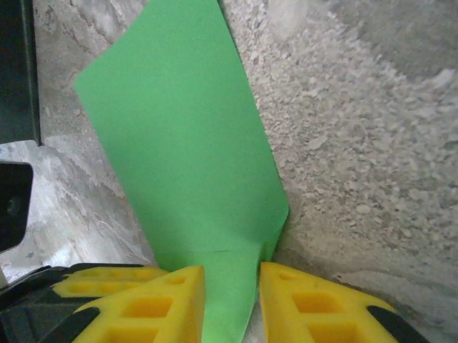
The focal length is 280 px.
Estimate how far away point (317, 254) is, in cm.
8.4
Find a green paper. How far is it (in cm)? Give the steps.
Location: (166, 96)
Edges: (135, 21), (256, 286)
Apparent size = √((256 − 135)² + (286 − 21)²) = 291 px
Real size ≈ 11.7 cm
Distance from the camera = focal length × real size / apparent size = 280 × 11.7 / 291 = 11.3 cm
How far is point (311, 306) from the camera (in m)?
0.072
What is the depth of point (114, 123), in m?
0.149
